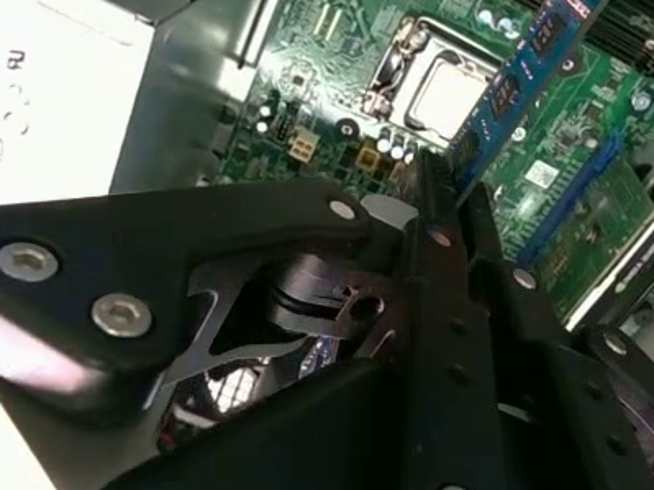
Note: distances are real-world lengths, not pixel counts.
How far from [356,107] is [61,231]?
0.779 feet

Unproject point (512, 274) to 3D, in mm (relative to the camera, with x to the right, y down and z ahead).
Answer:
(37, 6, 128)

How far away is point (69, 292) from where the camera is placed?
0.251ft

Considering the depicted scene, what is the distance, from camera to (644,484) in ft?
0.253

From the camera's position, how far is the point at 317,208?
116 mm

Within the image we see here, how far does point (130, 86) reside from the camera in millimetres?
165

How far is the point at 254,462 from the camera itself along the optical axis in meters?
0.069

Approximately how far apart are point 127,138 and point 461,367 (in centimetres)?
12.3

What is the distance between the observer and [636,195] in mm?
250

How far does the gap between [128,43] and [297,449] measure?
4.73 inches

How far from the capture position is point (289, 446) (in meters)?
0.073

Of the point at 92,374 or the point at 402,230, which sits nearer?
the point at 92,374

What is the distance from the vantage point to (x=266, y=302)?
115mm

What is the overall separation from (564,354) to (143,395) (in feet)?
0.204

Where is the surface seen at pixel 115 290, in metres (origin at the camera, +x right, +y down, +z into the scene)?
(-0.025, 0.005, 0.080)

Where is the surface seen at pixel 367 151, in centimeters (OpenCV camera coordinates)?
(2.0, -4.5, 31.3)

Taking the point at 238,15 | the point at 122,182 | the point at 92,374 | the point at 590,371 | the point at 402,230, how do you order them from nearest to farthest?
the point at 92,374
the point at 590,371
the point at 402,230
the point at 122,182
the point at 238,15

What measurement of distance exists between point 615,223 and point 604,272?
0.022 metres

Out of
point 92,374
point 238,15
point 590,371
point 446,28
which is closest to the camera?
point 92,374

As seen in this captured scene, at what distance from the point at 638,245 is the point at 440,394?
19.7 centimetres

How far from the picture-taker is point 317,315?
11.6cm

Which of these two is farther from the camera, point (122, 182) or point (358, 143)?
point (358, 143)

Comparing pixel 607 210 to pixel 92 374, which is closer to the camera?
pixel 92 374
